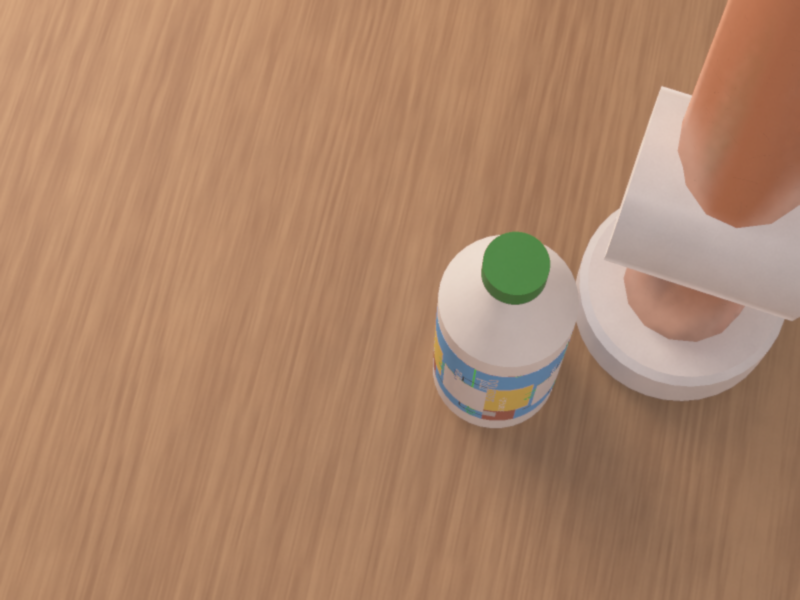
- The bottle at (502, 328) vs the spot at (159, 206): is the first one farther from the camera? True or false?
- false
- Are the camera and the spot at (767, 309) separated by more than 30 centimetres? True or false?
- true
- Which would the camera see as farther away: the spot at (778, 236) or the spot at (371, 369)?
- the spot at (371, 369)
